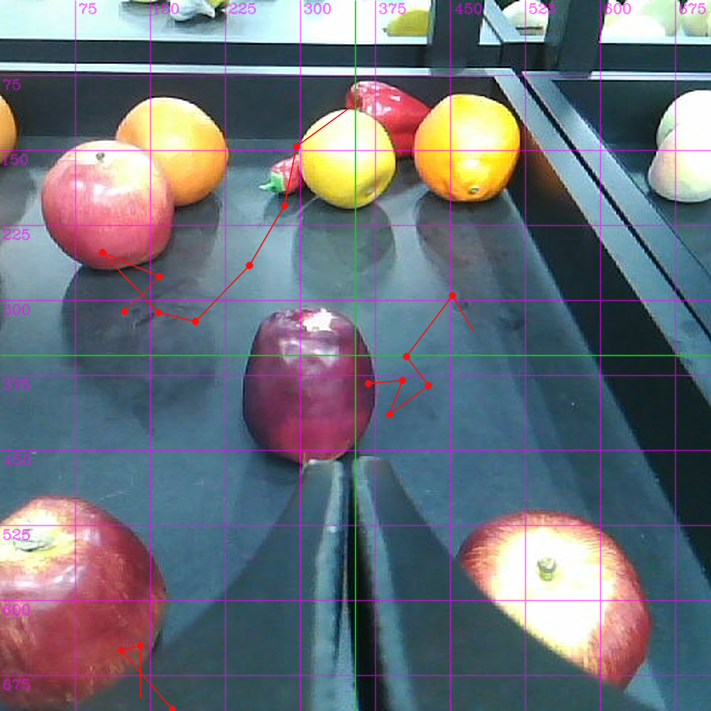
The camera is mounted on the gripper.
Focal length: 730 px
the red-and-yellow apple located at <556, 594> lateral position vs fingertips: 8 cm to the right
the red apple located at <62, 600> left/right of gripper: left
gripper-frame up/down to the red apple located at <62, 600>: 12 cm down
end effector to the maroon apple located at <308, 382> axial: 24 cm
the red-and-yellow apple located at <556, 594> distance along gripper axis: 12 cm
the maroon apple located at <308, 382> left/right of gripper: left
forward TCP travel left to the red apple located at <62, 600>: 12 cm
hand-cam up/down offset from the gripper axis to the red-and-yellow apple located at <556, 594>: 12 cm down
